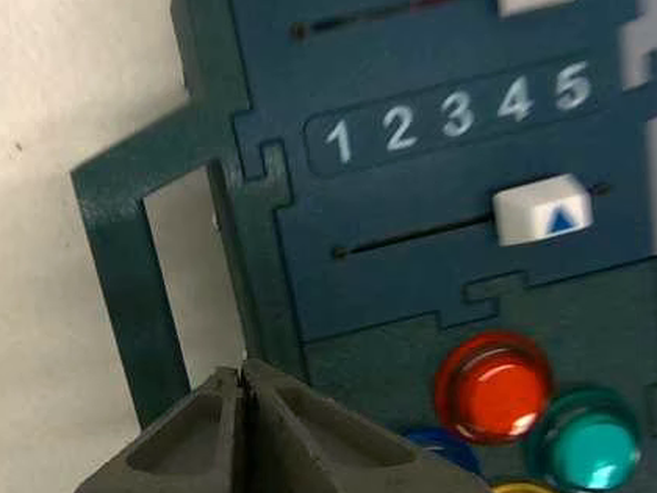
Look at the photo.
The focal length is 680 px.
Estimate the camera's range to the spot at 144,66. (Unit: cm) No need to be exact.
Its depth is about 24 centimetres.
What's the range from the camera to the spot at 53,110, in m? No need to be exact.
That's 0.24 metres.
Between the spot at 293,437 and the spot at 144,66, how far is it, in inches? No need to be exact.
Looks like 7 inches.
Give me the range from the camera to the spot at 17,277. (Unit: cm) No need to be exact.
24 centimetres, roughly.
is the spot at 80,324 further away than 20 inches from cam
Nope.
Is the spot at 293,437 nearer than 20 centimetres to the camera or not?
Yep.
